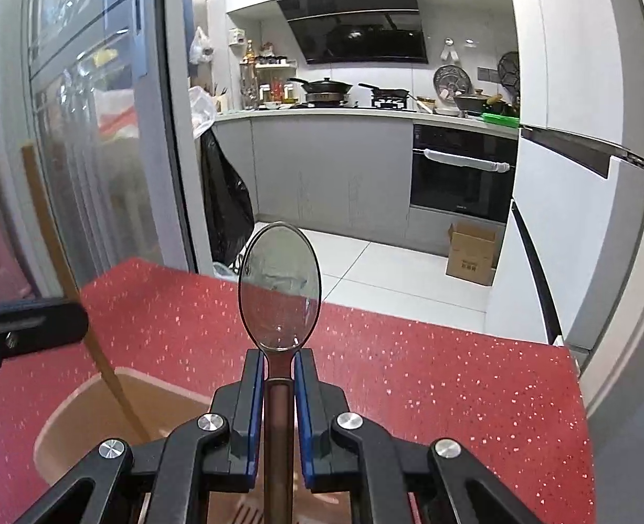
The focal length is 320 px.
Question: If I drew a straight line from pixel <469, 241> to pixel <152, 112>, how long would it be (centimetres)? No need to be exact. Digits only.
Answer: 147

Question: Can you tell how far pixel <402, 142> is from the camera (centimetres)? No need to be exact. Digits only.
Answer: 164

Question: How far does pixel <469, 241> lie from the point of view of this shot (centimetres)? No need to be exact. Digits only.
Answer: 149

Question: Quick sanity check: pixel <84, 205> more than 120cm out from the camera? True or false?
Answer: false

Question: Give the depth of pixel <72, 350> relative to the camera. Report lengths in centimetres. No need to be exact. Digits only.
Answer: 32

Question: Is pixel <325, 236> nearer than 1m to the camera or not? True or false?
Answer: false

